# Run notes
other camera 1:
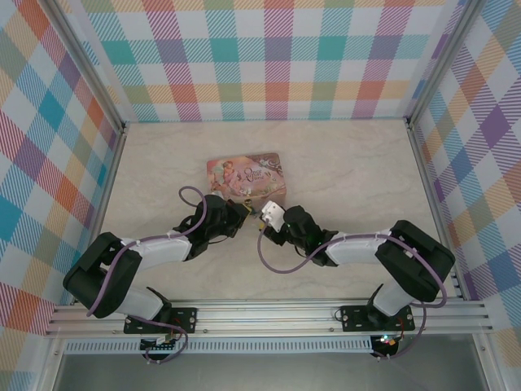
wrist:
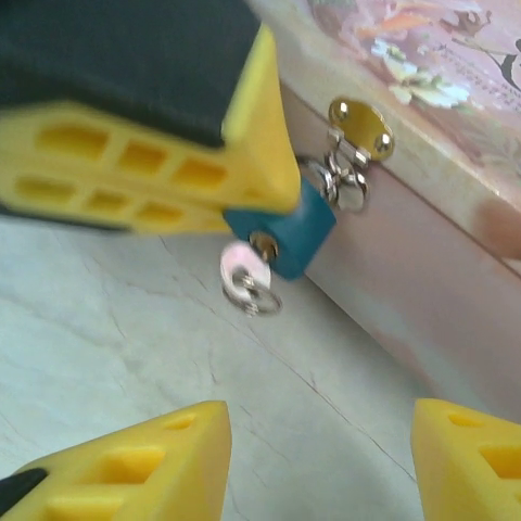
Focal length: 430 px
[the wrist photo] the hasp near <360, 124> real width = 1.2cm
